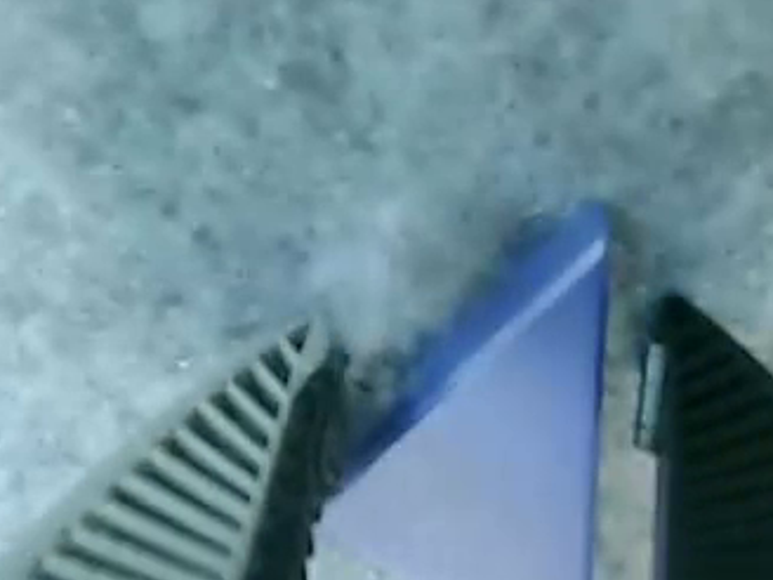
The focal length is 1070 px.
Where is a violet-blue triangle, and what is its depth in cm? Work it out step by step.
Pixel: (507, 463)
Edges: (378, 425), (602, 441)
Apparent span = √((602 - 378)² + (441 - 425)²) = 225 px
Real span ≈ 2.3 cm
Depth = focal length · real span / apparent span = 1070 · 2.3 / 225 = 10.9 cm
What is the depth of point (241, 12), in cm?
8.8
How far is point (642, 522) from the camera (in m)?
0.123
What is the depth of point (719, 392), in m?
0.103
